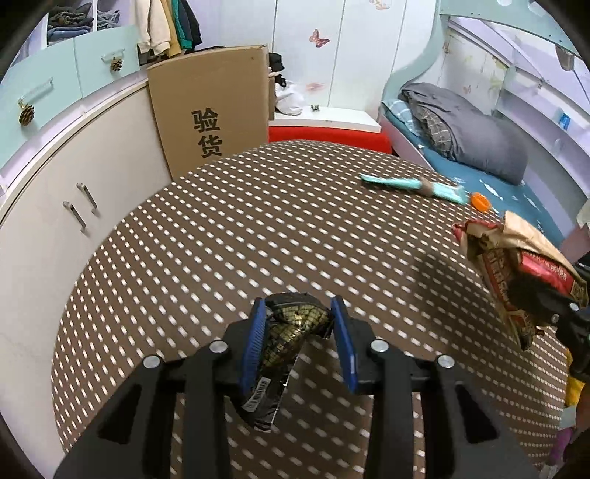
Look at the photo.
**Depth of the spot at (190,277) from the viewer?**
About 15.3 cm.

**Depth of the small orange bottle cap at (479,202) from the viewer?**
About 22.7 cm.

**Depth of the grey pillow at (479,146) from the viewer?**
About 82.9 cm.

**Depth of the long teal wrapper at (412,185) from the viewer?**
About 22.2 cm.

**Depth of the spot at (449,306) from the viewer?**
About 14.8 cm.

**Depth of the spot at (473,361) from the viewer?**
About 11.8 cm.

